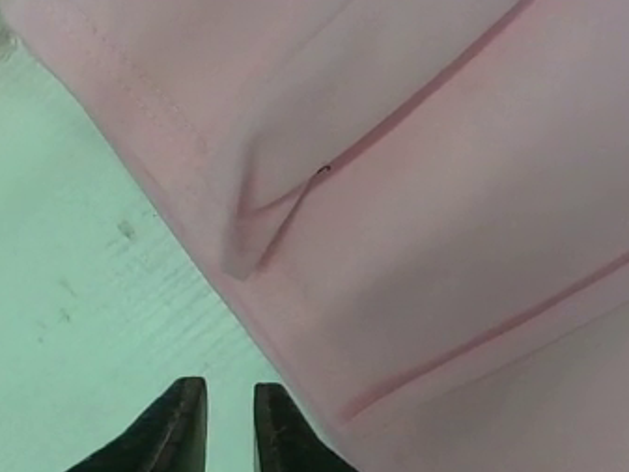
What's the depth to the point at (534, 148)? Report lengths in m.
0.216 metres
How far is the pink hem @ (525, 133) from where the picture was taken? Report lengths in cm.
21.6 centimetres
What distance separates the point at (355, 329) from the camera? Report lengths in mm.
227 millimetres
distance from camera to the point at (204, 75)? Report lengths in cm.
22.9 centimetres
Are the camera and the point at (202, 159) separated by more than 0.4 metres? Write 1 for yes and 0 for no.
0
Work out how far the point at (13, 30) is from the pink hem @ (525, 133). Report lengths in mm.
165 millimetres
